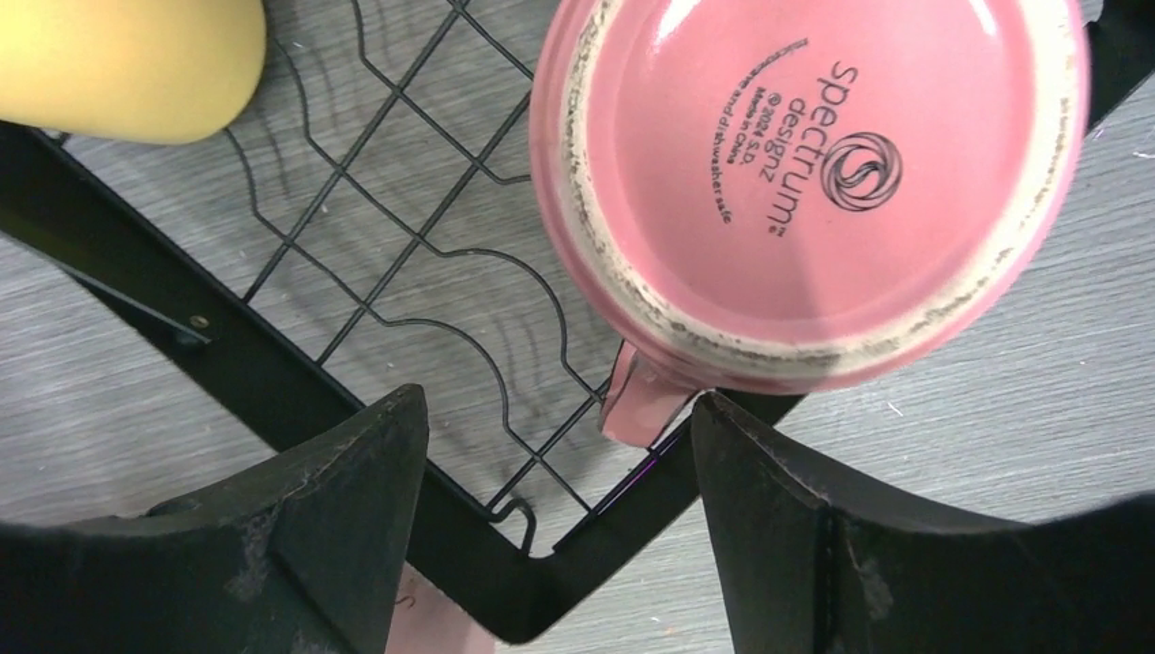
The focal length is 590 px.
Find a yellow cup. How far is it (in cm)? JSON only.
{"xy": [121, 68], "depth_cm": 15.9}
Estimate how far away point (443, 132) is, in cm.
22.4
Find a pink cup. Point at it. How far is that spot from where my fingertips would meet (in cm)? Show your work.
Where the fingertips would meet: at (558, 405), depth: about 14.9 cm
Pink cup: at (804, 156), depth: about 9.2 cm
Ahead = object depth - fingertip depth = 9.2 - 14.9 = -5.7 cm
Right of the fingertips: about 4.0 cm
Down from the fingertips: about -4.6 cm
Distance = sqrt(ahead^2 + right^2 + down^2) = sqrt((-5.7)^2 + 4.0^2 + (-4.6)^2) = 8.3 cm
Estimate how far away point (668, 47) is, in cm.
8.9
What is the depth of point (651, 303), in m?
0.10
